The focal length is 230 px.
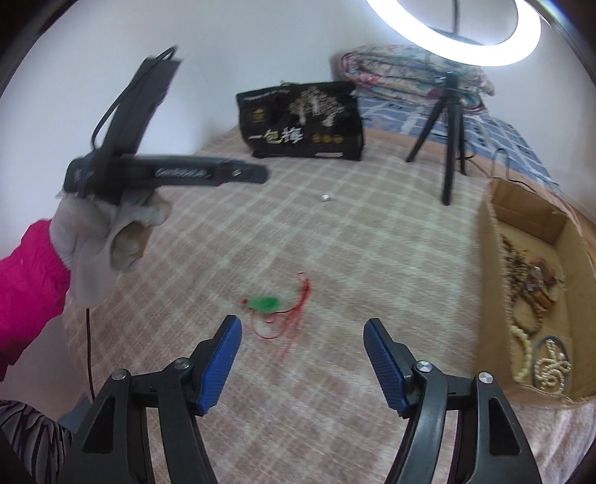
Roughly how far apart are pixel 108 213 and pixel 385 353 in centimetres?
19.7

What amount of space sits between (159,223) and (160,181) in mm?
61

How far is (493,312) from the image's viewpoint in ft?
0.416

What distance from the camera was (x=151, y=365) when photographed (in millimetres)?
177

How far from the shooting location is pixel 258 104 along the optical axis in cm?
35.6

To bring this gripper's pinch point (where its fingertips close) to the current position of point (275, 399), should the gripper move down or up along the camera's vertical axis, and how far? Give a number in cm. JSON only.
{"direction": "down", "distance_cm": 7.1}

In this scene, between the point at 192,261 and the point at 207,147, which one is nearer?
the point at 192,261

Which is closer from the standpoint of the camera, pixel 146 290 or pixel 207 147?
pixel 146 290

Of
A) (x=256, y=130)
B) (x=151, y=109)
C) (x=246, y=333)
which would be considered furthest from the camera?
(x=256, y=130)

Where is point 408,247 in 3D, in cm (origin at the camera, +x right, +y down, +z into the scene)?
(11.8, -1.2, 22.9)

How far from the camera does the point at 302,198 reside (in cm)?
31.3

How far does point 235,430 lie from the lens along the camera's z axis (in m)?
0.134

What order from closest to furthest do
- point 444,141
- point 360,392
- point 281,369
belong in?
point 360,392 → point 281,369 → point 444,141

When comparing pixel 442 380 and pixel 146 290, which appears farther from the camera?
pixel 146 290

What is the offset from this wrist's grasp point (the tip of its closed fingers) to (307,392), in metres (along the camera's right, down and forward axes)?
(0.004, 0.064, 0.023)

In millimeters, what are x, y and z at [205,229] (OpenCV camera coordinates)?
(-130, -39, 297)

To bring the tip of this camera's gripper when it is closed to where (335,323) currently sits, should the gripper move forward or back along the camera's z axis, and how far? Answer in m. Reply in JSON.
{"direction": "forward", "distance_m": 0.058}

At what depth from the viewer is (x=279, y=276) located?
228mm

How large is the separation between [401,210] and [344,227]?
0.275 ft

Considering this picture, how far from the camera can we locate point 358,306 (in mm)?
193

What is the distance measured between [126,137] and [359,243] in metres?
0.236

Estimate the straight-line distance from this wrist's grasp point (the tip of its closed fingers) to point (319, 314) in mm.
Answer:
68

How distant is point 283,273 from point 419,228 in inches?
6.62

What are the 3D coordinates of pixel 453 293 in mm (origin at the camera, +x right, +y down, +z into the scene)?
(148, 34, 182)

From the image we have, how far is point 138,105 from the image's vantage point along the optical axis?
97 mm

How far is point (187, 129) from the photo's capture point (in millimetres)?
486

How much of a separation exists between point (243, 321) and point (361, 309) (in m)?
0.106
